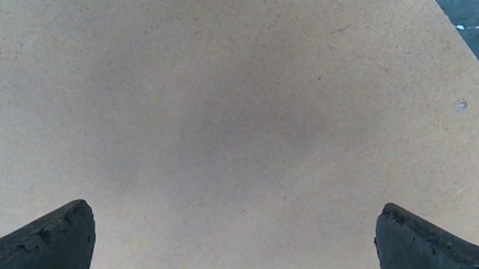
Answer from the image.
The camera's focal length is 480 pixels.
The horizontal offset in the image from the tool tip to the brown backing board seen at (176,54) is 2.1 cm to the left.
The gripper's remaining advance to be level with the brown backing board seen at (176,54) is 5.4 cm.
